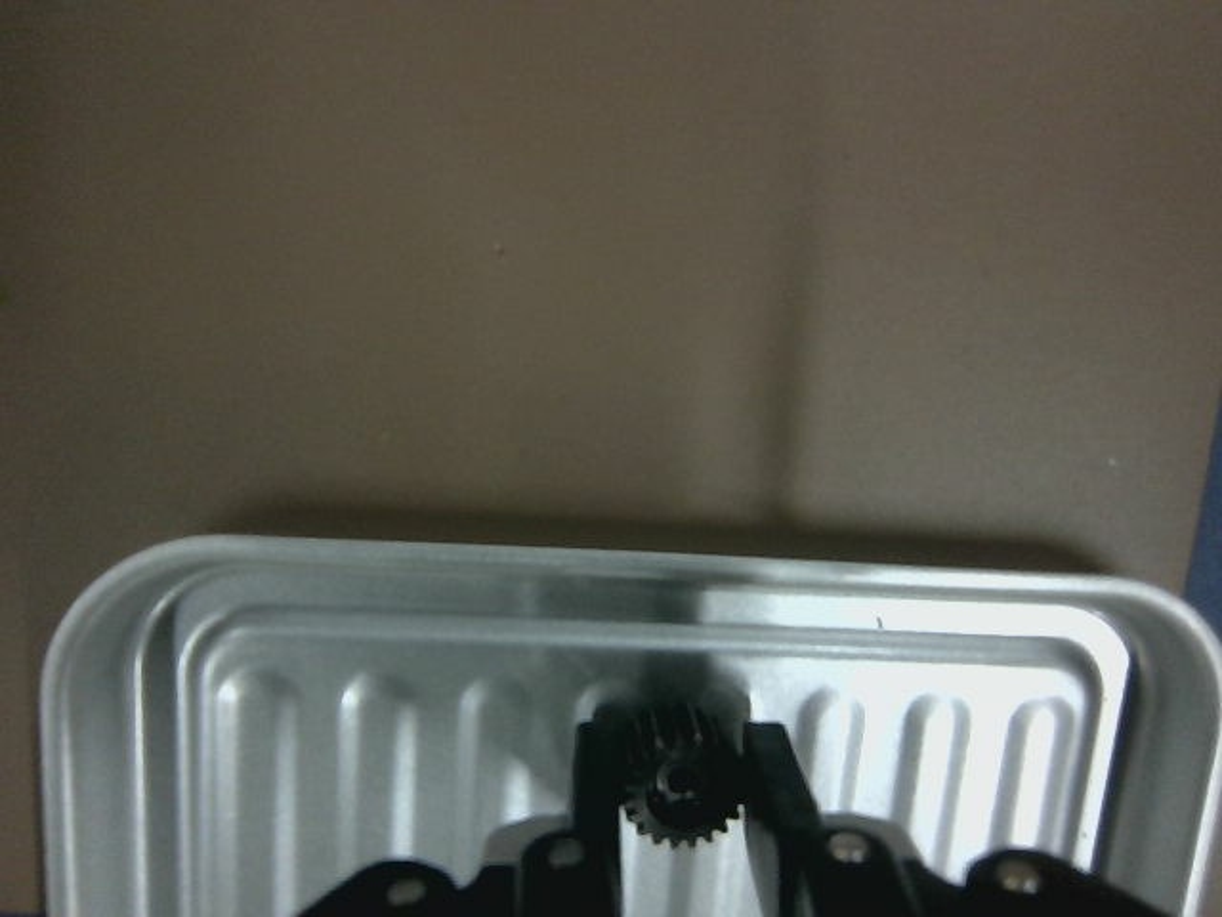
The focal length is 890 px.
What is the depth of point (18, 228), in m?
0.137
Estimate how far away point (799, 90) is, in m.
0.145
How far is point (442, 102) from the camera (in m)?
0.140
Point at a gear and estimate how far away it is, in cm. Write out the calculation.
Position in the image: (680, 801)
Edges: (681, 705), (681, 841)
Size in the image = 841 - 705 = 136 px
True size ≈ 2.3 cm
Distance from the camera = focal length * true size / size in the image = 890 * 2.3 / 136 = 15.1 cm
